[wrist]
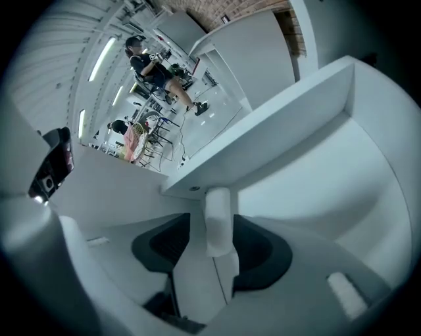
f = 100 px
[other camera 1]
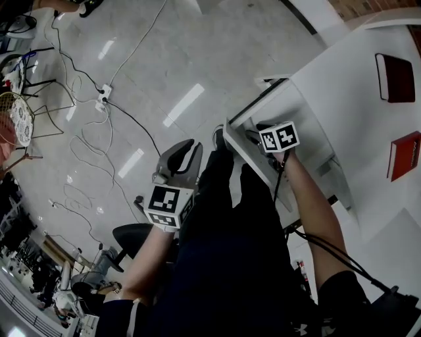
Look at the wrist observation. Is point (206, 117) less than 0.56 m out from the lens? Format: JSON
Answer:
{"value": false}
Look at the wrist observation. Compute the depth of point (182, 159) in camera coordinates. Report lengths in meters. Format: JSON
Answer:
{"value_m": 1.3}
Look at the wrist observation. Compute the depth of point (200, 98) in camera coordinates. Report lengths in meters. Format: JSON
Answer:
{"value_m": 1.8}
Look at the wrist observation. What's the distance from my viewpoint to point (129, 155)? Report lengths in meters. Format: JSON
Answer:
{"value_m": 2.2}
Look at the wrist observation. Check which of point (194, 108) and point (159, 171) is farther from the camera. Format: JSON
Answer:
{"value": "point (159, 171)"}
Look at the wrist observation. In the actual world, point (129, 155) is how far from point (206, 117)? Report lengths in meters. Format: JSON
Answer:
{"value_m": 2.3}
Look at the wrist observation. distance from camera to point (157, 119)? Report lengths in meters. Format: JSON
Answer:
{"value_m": 1.5}
